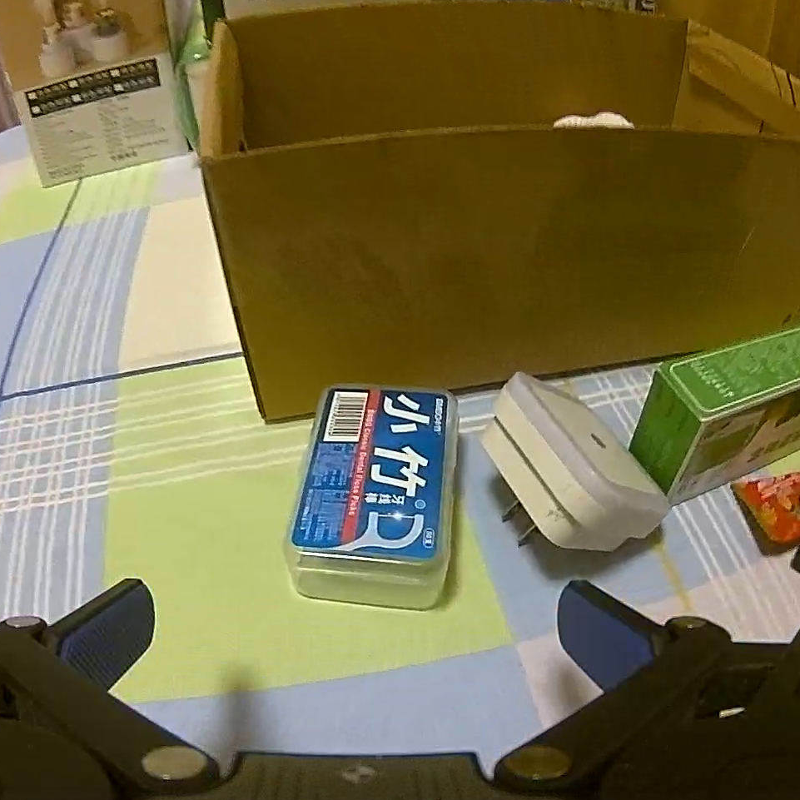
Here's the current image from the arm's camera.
How much distance separates the camera from the cardboard box (inches)? -> 9.2
Can you tell whether the blue floss-pick case is broader than 4 inches? -> no
how long the blue floss-pick case is (inches)? -> 3.3
Straight-line distance, the blue floss-pick case at (375, 489) to the cardboard box at (539, 273) (inches)? -> 4.2
